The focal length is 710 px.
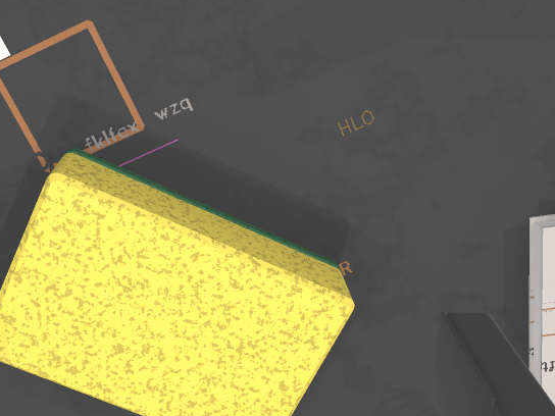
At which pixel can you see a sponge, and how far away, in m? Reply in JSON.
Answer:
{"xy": [164, 305], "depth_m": 0.244}

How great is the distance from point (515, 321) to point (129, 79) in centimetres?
18.3

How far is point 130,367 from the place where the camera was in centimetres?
25.1

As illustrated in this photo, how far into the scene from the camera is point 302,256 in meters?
0.268

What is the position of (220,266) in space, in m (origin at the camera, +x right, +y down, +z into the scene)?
(-0.019, 0.020, 0.241)

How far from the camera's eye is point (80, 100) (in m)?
0.253

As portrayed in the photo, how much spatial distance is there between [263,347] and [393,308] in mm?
65

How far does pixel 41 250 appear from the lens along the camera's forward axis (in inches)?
9.18

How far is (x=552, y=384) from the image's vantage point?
29.6 cm

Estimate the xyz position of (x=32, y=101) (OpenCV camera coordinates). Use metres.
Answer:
(-0.089, -0.039, 0.251)

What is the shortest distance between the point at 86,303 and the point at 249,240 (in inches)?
2.42

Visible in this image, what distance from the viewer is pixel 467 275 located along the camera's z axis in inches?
11.42

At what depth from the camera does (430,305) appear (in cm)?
29.3

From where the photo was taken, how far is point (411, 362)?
0.989 feet
